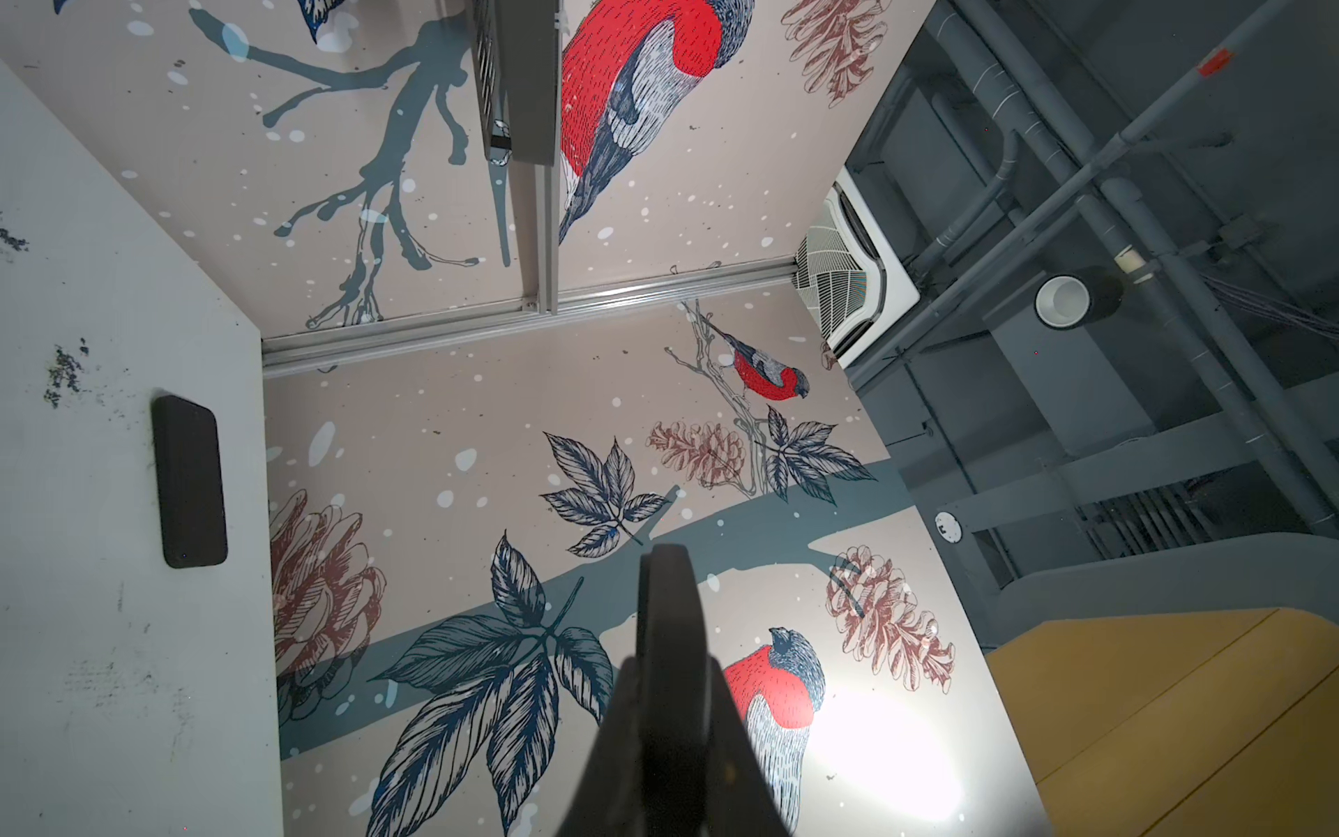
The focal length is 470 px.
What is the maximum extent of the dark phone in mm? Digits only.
151
